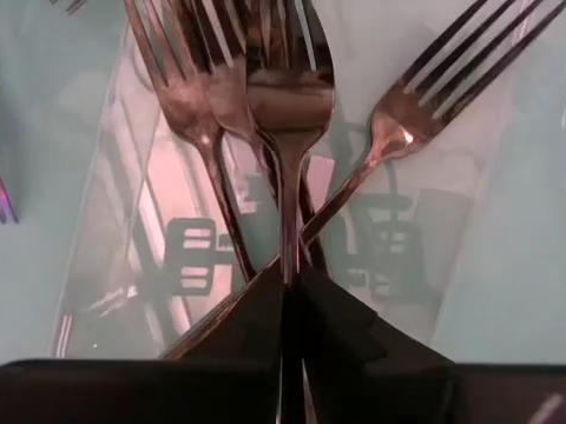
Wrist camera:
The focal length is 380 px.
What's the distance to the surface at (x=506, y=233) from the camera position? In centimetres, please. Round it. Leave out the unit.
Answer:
15
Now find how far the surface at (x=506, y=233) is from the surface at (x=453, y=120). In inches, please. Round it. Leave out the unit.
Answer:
2
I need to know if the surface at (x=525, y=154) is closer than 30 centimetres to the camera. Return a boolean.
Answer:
true
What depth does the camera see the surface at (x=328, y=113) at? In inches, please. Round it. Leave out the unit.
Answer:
4
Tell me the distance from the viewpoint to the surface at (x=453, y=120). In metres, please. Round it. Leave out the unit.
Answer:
0.15
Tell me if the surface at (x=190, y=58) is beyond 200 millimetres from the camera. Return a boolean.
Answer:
false
